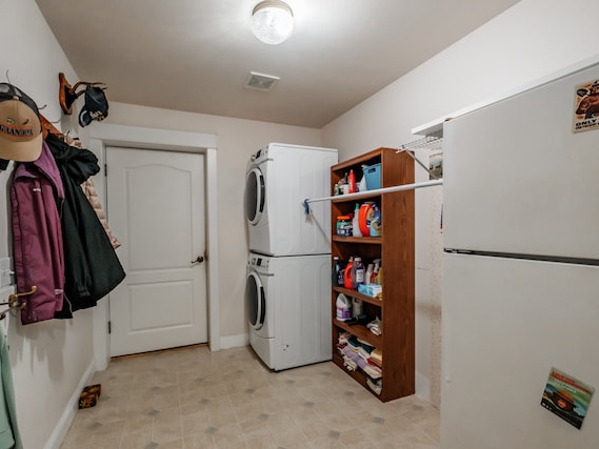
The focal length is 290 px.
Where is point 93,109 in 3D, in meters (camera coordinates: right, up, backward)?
(-1.48, 0.82, -1.99)

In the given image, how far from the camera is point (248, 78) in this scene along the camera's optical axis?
2252 millimetres

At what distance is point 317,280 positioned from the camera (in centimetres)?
270

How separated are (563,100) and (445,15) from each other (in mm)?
1122

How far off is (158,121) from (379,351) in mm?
2842

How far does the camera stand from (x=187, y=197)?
3.01 m

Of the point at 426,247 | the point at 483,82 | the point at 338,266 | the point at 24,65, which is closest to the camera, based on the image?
the point at 24,65

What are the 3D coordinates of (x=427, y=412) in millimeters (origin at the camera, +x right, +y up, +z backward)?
(868, -1283, -1999)

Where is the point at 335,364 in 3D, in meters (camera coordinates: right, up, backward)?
(0.32, -1.30, -2.68)

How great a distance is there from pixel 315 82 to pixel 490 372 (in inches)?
87.3

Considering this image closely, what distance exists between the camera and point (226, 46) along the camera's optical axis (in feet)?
6.06

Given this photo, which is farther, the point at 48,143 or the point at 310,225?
the point at 310,225

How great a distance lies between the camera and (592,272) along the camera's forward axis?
2.64 ft

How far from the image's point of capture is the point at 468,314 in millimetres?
1117

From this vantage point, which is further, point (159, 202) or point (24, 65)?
point (159, 202)

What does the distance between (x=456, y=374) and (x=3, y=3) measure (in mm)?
2390

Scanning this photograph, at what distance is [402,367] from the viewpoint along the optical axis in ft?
7.08

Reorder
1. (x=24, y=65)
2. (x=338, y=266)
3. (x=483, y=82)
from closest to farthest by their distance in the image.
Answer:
(x=24, y=65)
(x=483, y=82)
(x=338, y=266)

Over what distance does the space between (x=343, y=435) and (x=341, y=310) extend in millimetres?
989

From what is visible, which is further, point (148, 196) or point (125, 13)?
point (148, 196)

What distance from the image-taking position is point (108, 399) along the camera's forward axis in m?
2.08

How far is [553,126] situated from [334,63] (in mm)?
1585

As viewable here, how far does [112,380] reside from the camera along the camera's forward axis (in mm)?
2349
